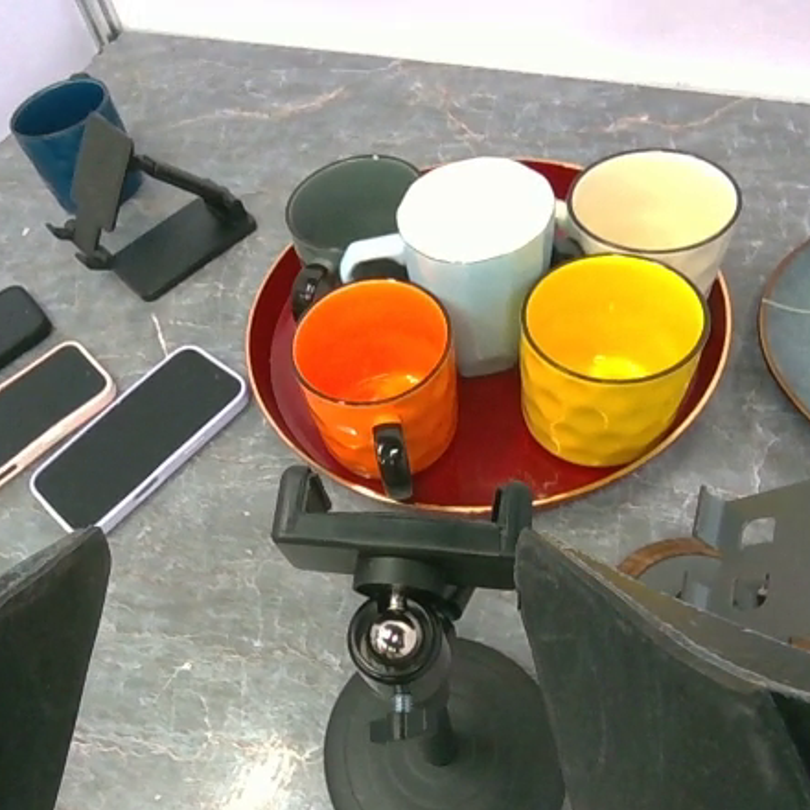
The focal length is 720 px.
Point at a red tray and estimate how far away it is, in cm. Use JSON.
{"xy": [492, 451], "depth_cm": 42.4}
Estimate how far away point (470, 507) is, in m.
0.406
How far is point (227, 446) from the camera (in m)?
0.474
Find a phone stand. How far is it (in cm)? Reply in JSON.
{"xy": [208, 225], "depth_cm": 60.0}
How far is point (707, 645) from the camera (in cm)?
8.4
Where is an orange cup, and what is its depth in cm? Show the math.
Position in the image: (372, 345)
Opposite edges: (374, 280), (374, 475)
Size in pixels = 475 − 280 = 195 px
Real size ≈ 11.0 cm
Depth = focal length × real size ÷ size in pixels = 720 × 11.0 ÷ 195 = 40.6 cm
